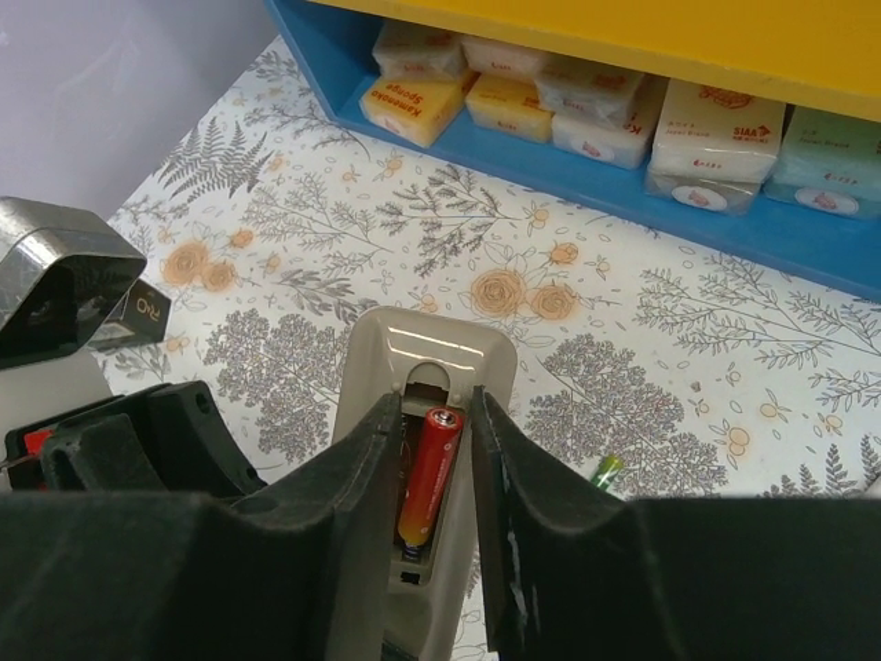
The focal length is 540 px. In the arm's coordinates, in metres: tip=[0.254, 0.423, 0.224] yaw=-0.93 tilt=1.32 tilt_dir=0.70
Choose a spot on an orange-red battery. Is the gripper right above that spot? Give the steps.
Orange-red battery: at (442, 427)
Where the gripper would land: (436, 406)
Error right in the picture ≈ 0.003 m
Error up in the picture ≈ -0.007 m
Picture right, in the arm's axes = (cos(yaw), sin(yaw)) = (cos(-0.93), sin(-0.93)) = (0.598, -0.802)
Picture up, in the arm's axes = (-sin(yaw), cos(yaw)) = (0.802, 0.598)
Move = error right × picture right + error up × picture up = 0.003 × (0.598, -0.802) + (-0.007) × (0.802, 0.598) = (-0.004, -0.007) m
Goal = tip + move = (0.254, 0.423) + (-0.004, -0.007) = (0.250, 0.416) m
Distance to move = √((-0.004)² + (-0.007)²) = 0.008 m
Lined up (within 0.02 m)? 0.008 < 0.02, so yes
